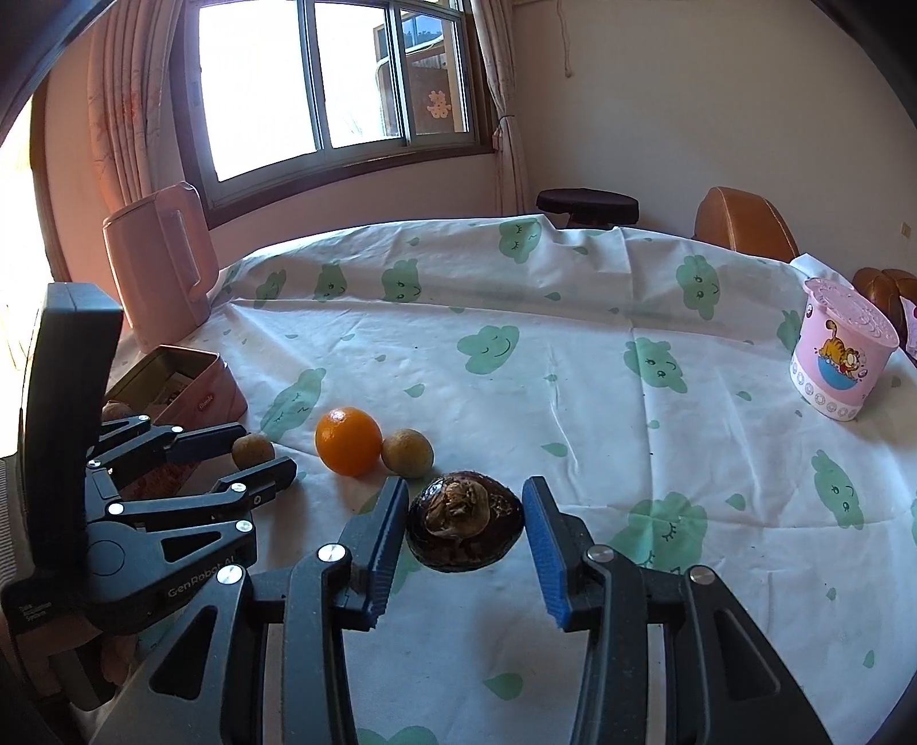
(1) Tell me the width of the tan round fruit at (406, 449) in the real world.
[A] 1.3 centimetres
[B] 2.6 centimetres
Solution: B
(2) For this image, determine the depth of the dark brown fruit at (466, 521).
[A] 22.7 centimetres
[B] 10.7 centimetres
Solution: B
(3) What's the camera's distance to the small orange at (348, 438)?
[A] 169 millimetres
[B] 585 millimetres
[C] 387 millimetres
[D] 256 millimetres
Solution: A
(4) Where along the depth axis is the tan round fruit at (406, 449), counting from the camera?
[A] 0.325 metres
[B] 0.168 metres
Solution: B
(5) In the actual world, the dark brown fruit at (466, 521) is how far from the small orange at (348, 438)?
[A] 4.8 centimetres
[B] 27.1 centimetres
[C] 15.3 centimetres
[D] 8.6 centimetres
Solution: D
